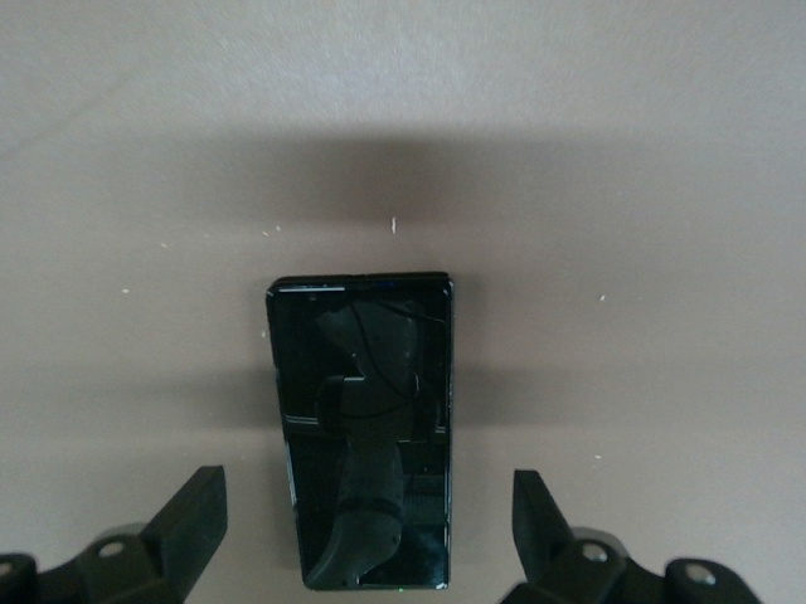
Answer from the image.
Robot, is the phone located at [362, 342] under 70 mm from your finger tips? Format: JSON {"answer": true}
